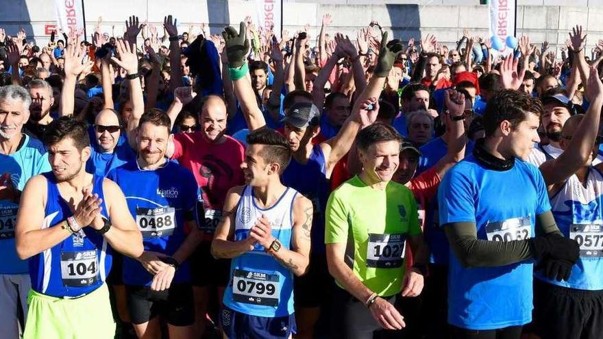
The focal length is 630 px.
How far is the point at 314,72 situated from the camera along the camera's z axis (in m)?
9.12

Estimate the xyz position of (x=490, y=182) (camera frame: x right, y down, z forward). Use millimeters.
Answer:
(976, 67, 3244)

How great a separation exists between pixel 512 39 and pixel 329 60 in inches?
342

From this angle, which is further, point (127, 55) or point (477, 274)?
point (127, 55)

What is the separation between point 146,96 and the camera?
261 inches

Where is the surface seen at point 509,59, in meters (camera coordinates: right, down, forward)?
(1.67, -0.88, 5.03)

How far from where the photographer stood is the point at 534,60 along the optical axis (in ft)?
48.2

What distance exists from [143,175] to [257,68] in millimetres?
3588

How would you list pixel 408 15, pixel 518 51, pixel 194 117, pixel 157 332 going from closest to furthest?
pixel 157 332 < pixel 194 117 < pixel 518 51 < pixel 408 15

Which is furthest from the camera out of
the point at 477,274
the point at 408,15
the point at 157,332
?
the point at 408,15

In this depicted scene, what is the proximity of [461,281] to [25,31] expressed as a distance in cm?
1995

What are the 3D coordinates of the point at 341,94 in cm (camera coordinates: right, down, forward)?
(36, -66, 558)

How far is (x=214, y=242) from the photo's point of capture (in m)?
3.59

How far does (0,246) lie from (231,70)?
75.5 inches

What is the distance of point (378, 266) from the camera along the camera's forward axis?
349 centimetres

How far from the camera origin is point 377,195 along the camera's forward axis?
352cm

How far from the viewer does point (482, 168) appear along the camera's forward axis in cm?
327

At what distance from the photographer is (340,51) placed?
579 centimetres

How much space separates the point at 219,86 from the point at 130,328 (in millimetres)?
2432

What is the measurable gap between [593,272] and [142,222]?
2.78m

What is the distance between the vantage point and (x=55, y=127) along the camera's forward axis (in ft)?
11.2

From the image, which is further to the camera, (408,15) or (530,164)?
(408,15)
